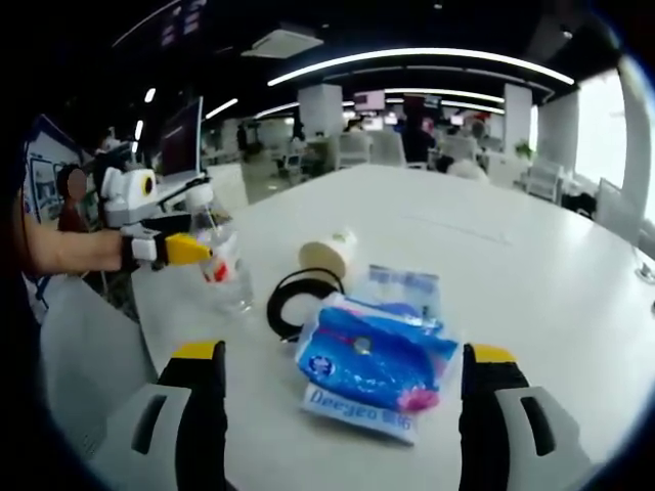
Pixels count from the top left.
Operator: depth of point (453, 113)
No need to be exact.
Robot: 4.07m
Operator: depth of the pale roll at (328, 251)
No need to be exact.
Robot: 0.29m
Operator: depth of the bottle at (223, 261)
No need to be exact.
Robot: 0.23m
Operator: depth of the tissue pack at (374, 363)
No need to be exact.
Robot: 0.17m
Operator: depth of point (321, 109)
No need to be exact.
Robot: 4.86m
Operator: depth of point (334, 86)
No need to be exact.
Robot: 4.73m
